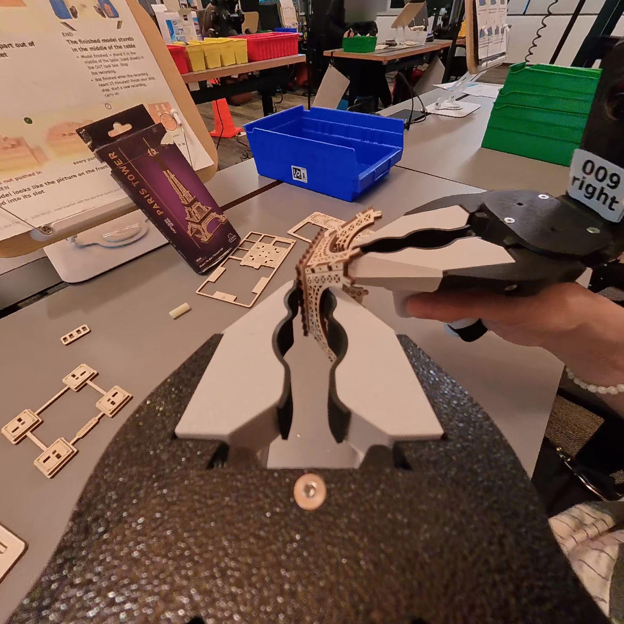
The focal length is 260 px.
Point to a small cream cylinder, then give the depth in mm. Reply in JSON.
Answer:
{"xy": [180, 310], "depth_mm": 346}

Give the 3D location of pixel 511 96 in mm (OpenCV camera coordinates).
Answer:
(484, -525, 637)

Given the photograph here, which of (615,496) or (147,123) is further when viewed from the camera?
(147,123)

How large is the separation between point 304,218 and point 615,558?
0.520 m

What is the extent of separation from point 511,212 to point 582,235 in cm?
3.8

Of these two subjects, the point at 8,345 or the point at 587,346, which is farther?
the point at 8,345

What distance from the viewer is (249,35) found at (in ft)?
5.803

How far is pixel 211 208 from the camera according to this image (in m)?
0.401

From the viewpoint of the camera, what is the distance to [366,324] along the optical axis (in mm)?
101

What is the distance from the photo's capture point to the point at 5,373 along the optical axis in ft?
0.982

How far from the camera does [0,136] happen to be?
28.0cm

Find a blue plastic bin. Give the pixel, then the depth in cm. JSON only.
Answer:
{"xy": [324, 152], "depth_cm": 49.0}

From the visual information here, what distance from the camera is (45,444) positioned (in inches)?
9.77

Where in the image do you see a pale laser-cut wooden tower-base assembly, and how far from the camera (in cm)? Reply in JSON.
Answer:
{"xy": [329, 266], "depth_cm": 11.1}

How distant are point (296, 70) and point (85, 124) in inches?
227.35

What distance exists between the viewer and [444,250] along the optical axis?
15.4 cm

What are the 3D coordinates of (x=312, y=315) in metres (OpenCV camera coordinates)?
(0.000, 0.002, 0.135)

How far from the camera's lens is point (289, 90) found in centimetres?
477.0

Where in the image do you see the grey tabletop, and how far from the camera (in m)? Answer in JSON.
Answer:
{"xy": [135, 324], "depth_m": 0.342}

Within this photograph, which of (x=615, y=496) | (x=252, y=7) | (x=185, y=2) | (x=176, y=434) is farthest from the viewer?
(x=185, y=2)

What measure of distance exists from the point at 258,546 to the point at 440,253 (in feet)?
0.511

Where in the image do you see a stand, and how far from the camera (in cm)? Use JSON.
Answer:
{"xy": [67, 111], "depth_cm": 31.1}
